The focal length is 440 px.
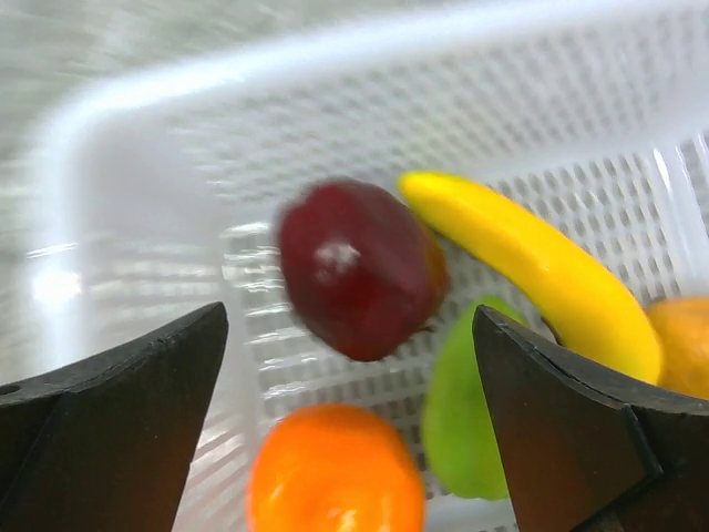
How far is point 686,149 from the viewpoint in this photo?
25.0 cm

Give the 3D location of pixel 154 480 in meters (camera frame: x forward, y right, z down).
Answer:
(0.102, -0.049, 0.051)

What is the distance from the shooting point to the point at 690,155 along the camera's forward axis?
249 mm

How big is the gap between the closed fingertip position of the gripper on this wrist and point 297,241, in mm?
55

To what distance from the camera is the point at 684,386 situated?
207 mm

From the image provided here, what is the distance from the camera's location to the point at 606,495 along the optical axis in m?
0.069

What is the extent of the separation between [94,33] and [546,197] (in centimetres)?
30.0

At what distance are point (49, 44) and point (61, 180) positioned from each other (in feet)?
0.587

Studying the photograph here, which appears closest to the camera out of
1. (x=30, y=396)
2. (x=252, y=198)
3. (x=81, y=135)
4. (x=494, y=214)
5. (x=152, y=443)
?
(x=30, y=396)

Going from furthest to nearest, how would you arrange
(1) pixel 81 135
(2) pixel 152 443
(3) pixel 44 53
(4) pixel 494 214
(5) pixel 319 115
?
(3) pixel 44 53
(4) pixel 494 214
(5) pixel 319 115
(1) pixel 81 135
(2) pixel 152 443

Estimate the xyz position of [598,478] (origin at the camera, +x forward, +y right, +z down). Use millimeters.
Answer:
(71, 39, 35)

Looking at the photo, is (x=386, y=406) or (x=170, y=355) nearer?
(x=170, y=355)

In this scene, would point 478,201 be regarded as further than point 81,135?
Yes

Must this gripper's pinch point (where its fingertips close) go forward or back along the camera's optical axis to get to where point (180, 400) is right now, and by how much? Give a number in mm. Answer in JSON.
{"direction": "back", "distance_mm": 34}

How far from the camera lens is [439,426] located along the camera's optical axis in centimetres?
20.0

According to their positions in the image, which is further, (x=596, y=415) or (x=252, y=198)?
(x=252, y=198)

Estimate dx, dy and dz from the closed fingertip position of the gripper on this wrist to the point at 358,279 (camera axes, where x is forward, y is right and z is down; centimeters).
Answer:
(3.3, 0.3, -1.2)

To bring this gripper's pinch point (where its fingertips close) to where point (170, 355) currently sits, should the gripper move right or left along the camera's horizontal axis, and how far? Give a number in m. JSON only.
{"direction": "left", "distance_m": 0.043}

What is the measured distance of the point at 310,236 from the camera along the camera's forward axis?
0.611ft

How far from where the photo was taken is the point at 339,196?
0.622 ft

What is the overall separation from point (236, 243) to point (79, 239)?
0.327ft

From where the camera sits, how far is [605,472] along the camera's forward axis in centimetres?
6.9

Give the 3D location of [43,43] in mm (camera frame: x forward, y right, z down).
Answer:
(271, -201, -138)

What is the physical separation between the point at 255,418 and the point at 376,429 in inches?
3.18

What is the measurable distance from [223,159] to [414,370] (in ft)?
0.501

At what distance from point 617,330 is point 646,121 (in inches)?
5.29

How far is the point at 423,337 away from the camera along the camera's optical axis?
9.88 inches
